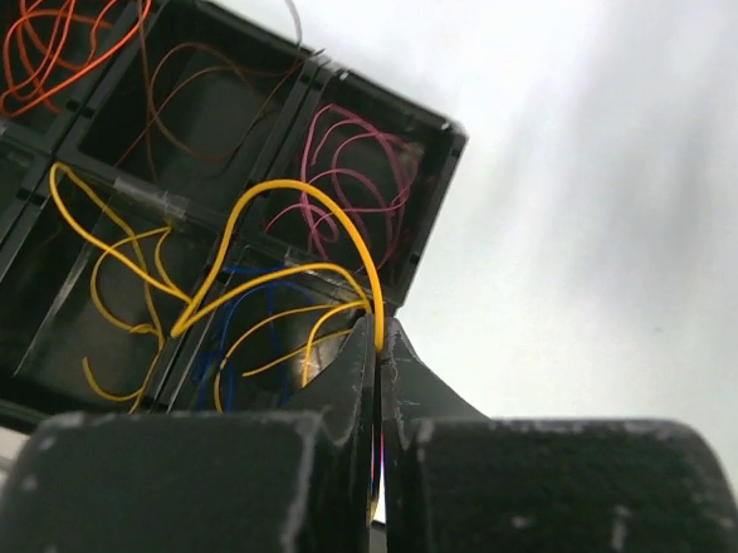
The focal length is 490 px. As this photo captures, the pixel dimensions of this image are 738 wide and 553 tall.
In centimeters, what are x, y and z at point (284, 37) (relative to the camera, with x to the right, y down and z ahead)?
(-6.7, -19.2, 39.2)

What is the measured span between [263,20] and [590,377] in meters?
0.435

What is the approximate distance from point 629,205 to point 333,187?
0.292 m

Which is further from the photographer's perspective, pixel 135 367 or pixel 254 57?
pixel 254 57

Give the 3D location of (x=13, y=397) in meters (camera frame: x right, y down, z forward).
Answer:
(-0.236, 0.080, 0.331)

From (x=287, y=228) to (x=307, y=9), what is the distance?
0.207m

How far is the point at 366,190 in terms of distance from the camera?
0.424m

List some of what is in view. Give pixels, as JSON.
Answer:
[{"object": "orange cable", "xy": [60, 43]}, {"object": "pink cable", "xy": [353, 170]}, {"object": "thin brown wire", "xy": [191, 87]}, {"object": "blue cable", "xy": [272, 309]}]

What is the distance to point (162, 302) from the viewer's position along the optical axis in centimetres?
38.6

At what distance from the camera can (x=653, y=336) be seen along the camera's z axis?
0.459m

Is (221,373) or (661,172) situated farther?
(661,172)

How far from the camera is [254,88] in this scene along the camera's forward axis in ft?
1.379

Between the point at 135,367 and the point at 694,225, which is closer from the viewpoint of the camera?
the point at 135,367

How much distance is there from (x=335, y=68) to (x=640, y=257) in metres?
0.336

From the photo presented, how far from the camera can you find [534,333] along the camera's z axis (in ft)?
1.438

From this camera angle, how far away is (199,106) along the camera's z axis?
41.0 centimetres

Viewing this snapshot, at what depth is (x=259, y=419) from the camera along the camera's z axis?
3.6 cm

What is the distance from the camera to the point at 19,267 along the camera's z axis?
1.007 ft
